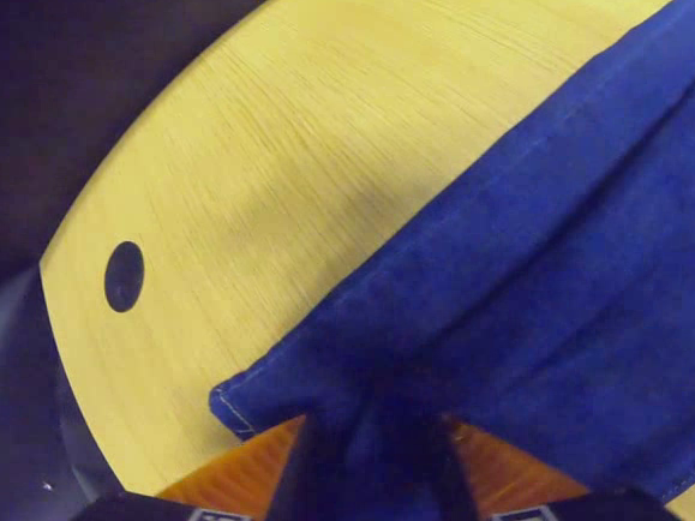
Which of the point at (105,421) and the point at (291,279) is at the front, depth-wise? Use a full sentence.
Between the point at (291,279) and the point at (105,421), the nearer to the camera turns out to be the point at (291,279).

What's the z-distance of the point at (183,328) from the camera? Round it. Use a full sentence.
The z-distance from the camera to the point at (183,328) is 24 centimetres.

distance from camera to the point at (264,39)? Round it. Use a full sentence.
The point at (264,39) is at a depth of 25 centimetres.

Tell me how far into the scene the pale wooden table near (327,123) sits, measured from the camera. Round it. Use a full sentence.
The pale wooden table near (327,123) has a depth from the camera of 21 centimetres.

How much greater is the camera distance to the point at (215,231) than to the point at (360,113)? Round it. Use a full sentence.
Taking the point at (360,113) as the reference, the point at (215,231) is farther away by 3 centimetres.

dist the pale wooden table near (327,123) to the point at (215,231)? Round it. Use a full sentence.
The 3D distance between the pale wooden table near (327,123) and the point at (215,231) comes to 10 centimetres.

